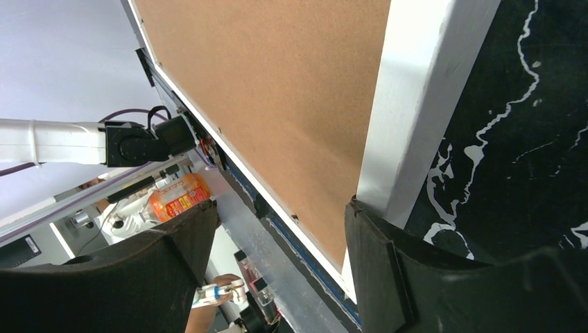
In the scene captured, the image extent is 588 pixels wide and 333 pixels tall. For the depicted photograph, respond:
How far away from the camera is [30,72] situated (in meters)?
0.589

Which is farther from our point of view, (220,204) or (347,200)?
(220,204)

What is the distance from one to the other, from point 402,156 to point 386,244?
0.117ft

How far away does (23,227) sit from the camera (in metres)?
0.715

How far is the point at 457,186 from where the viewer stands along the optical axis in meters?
0.125

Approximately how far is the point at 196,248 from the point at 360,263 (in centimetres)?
6.3

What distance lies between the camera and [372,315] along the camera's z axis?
9.8 cm

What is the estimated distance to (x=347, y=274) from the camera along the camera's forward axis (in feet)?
0.651

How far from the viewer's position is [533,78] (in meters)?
0.085

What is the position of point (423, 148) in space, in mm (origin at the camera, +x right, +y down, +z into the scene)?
(48, -8, 113)

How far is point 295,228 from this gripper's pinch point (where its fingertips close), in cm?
11.1

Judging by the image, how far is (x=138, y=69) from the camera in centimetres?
70.7

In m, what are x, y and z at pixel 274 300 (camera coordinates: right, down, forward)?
(-0.052, 0.347, 0.793)

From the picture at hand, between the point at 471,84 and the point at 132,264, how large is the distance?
0.114 meters

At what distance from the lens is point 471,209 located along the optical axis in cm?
12.4

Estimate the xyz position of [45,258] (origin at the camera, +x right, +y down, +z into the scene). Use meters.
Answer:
(-0.758, 0.270, 0.904)

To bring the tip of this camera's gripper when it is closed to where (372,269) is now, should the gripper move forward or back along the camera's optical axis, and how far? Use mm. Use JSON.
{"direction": "back", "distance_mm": 52}

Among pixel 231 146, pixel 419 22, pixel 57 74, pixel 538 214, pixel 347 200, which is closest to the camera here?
pixel 419 22

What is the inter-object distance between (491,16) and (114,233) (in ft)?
5.251

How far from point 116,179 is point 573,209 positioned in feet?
2.918

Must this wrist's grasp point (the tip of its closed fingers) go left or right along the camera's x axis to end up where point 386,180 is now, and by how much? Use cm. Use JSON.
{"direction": "right", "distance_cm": 4.5}

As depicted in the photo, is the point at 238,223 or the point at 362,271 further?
the point at 238,223

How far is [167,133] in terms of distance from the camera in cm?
48.8

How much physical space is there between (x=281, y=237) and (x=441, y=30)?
34.6 centimetres

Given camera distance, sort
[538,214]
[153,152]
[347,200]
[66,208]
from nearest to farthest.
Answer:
[538,214] < [347,200] < [153,152] < [66,208]

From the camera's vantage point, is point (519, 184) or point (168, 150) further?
point (168, 150)

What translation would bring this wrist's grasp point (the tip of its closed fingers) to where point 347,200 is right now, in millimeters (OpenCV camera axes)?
(37, 0, 20)
